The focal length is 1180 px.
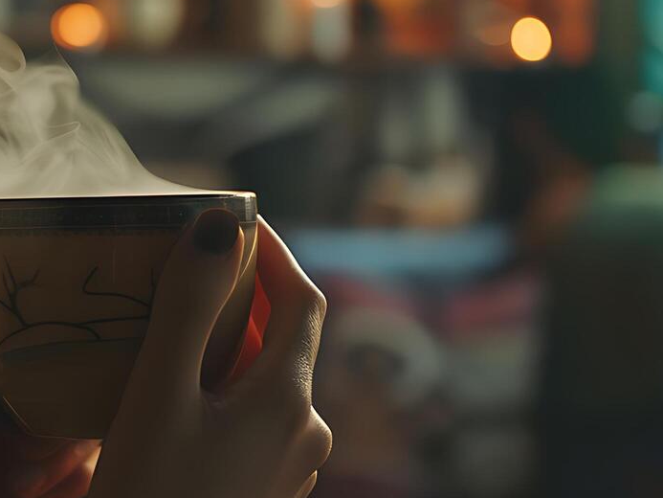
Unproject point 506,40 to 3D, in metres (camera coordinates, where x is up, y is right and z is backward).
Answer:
(0.62, 0.51, -3.63)

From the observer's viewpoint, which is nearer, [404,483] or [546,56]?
[404,483]

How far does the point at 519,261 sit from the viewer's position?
271 centimetres

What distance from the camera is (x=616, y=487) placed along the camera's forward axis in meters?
2.14

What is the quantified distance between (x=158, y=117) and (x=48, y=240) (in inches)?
110

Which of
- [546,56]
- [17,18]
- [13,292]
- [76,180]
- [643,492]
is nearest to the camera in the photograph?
[13,292]

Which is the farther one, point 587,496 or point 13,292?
point 587,496

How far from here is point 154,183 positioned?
0.71 meters

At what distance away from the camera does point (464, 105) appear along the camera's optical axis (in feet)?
11.9

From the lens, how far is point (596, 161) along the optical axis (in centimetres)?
331

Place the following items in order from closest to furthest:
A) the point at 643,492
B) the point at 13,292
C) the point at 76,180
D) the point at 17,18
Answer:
the point at 13,292 → the point at 76,180 → the point at 643,492 → the point at 17,18

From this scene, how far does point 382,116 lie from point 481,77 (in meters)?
0.32

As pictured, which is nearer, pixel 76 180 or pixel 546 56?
pixel 76 180

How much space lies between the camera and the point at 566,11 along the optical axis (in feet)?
11.7

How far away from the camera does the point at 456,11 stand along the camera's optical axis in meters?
3.63

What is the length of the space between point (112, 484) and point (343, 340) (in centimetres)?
175

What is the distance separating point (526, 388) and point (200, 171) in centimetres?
128

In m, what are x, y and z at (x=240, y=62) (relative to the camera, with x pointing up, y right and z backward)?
(0.52, -0.26, -3.32)

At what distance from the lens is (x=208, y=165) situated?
3324mm

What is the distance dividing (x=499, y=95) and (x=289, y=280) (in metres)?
3.12

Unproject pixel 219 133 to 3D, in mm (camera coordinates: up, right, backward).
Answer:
(326, -317, -3335)

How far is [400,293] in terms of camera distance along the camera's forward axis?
2439 millimetres

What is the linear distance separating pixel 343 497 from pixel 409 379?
0.27 metres
